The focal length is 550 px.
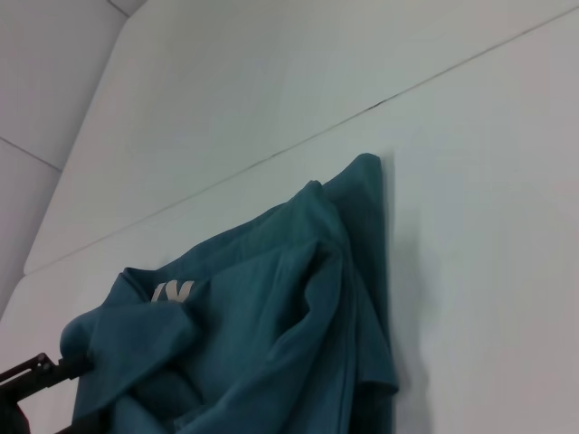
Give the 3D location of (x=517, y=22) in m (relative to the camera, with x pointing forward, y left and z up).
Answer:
(0.353, -0.142, 0.126)

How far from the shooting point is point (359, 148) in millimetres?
409

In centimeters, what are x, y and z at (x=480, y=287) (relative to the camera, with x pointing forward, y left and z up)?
(28.4, -9.6, -3.5)

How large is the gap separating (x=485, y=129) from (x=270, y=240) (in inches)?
6.34

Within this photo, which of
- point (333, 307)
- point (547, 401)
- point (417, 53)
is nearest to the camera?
point (547, 401)

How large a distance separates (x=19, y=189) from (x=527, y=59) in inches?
33.47

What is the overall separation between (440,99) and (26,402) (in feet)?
1.815

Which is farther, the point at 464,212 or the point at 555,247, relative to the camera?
the point at 464,212

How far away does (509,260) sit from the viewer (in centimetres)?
27.9

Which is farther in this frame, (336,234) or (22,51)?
(22,51)

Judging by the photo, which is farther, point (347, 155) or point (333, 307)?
point (347, 155)

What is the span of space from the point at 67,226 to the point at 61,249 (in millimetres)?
43

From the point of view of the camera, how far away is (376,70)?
43.9 cm

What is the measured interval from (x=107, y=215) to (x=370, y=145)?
0.438 m

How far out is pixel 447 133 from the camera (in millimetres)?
351

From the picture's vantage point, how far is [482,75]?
353mm

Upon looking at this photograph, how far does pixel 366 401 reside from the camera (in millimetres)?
289

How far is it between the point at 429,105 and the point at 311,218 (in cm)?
11.2

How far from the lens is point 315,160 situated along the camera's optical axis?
44.2 centimetres

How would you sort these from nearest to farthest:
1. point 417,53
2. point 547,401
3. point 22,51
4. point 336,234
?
point 547,401 < point 336,234 < point 417,53 < point 22,51

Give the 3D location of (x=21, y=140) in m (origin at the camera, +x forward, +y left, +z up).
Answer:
(0.946, 0.468, 0.135)

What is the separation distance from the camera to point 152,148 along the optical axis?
0.714 meters

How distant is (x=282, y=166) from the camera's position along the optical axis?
47.2 cm
